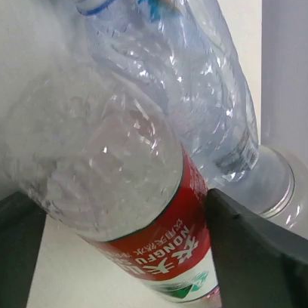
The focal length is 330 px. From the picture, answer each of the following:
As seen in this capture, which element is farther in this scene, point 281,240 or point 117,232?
point 117,232

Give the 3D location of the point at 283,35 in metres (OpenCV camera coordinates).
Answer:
(0.096, -0.088, 0.249)

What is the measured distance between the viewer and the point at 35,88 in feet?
0.43

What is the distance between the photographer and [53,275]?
6.91 inches

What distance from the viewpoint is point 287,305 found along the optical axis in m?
0.07

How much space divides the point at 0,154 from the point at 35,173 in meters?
0.03

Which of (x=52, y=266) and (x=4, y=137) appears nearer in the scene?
(x=4, y=137)

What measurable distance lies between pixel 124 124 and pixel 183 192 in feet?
0.11

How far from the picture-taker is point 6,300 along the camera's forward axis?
0.335ft

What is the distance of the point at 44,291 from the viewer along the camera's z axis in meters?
0.17

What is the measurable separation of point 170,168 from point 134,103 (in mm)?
26

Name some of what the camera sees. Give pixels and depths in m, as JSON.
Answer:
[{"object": "red-labelled bottle", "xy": [118, 189], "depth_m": 0.111}]

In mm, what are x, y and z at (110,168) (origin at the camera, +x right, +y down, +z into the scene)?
(-15, 5, 110)

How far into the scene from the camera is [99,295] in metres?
0.21

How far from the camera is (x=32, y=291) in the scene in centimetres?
16.8

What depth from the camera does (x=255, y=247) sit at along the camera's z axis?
8.7 cm

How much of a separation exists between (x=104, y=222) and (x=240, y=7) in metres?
0.18

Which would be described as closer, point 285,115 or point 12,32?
point 12,32
